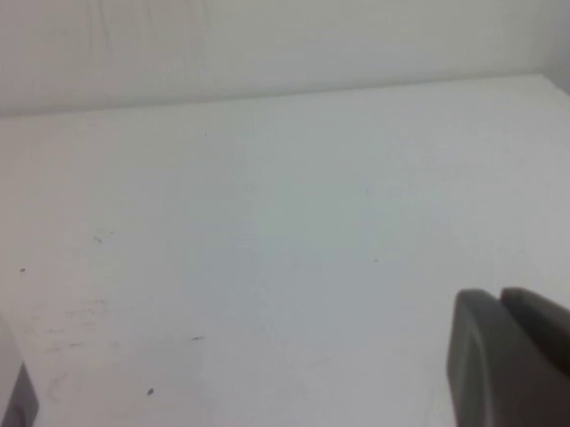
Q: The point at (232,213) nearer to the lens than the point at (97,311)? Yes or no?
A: no
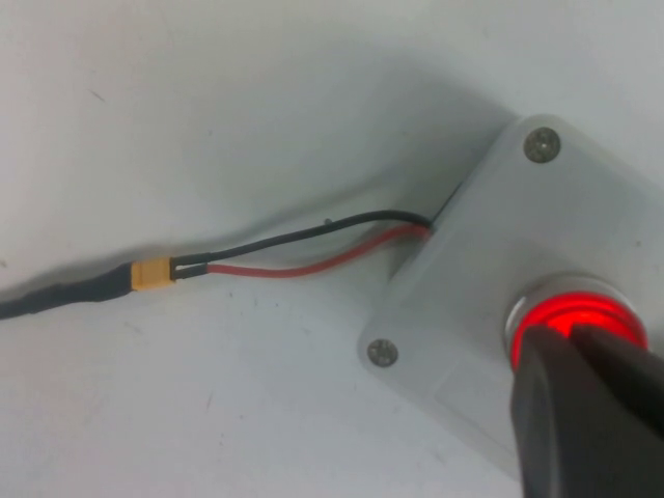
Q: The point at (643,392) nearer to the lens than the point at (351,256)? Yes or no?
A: yes
